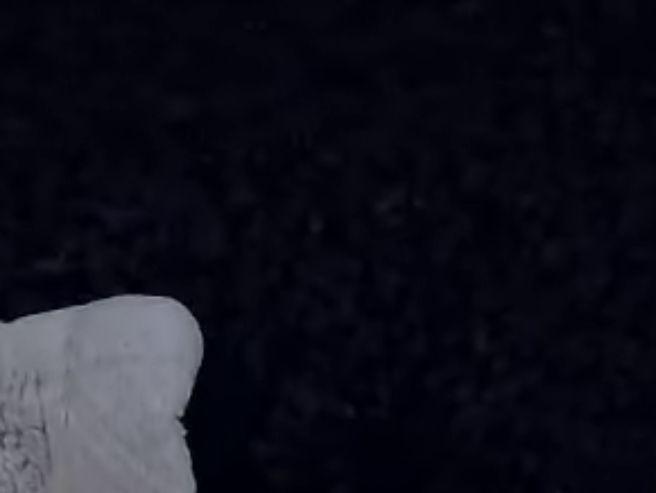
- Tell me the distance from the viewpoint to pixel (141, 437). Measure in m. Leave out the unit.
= 0.124
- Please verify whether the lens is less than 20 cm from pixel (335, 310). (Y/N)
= Y
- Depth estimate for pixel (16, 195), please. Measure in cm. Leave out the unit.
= 13.7
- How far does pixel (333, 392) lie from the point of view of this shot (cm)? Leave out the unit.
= 13.7
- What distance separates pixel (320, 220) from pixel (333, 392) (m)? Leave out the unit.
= 0.020
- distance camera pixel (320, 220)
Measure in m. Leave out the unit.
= 0.144
